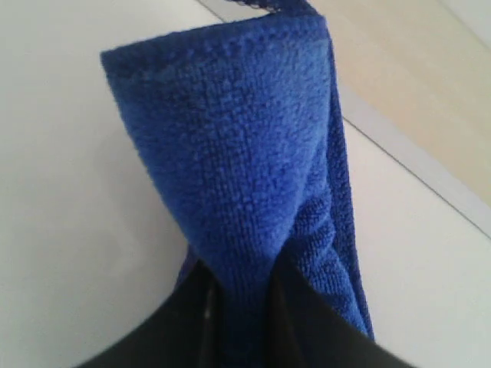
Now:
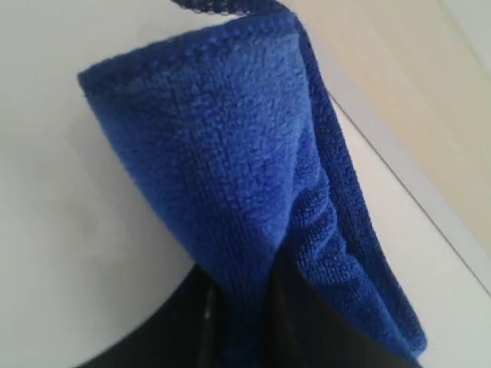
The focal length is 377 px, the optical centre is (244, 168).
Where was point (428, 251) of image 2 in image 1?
[414, 209]
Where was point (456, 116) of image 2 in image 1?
[420, 68]
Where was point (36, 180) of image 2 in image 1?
out of view
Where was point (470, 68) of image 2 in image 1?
[427, 17]
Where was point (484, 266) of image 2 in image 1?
[478, 211]
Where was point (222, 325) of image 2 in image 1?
on the gripper
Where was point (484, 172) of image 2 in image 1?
[461, 117]
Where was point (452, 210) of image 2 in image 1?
[433, 163]
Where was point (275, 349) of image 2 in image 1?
on the gripper
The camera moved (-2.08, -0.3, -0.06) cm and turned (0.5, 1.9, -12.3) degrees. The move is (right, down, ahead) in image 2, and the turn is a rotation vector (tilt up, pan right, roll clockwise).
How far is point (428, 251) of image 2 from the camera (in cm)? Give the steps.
In image 1: (414, 209)
Lens distortion: small
Corrected for the turn = (414, 209) rotated by (-0.5, -1.9, 12.3) degrees = (387, 245)
Parallax in x = 387 - 428 = -41 px
Pixels from centre = 387 - 244 = 143 px
Depth = (focal length * move right - pixels from centre * move ahead) / parallax = (377 * (-2.08) - 143 * (-0.06)) / (-41) = (-784.16 - (-8.58)) / (-41) = -775.58 / (-41) = 18.9 cm
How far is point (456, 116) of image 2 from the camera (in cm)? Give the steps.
In image 1: (420, 68)
Lens distortion: small
Corrected for the turn = (420, 68) rotated by (-0.5, -1.9, 12.3) degrees = (421, 111)
Parallax in x = 421 - 456 = -35 px
Pixels from centre = 421 - 244 = 177 px
Depth = (focal length * move right - pixels from centre * move ahead) / parallax = (377 * (-2.08) - 177 * (-0.06)) / (-35) = (-784.16 - (-10.62)) / (-35) = -773.54 / (-35) = 22.1 cm
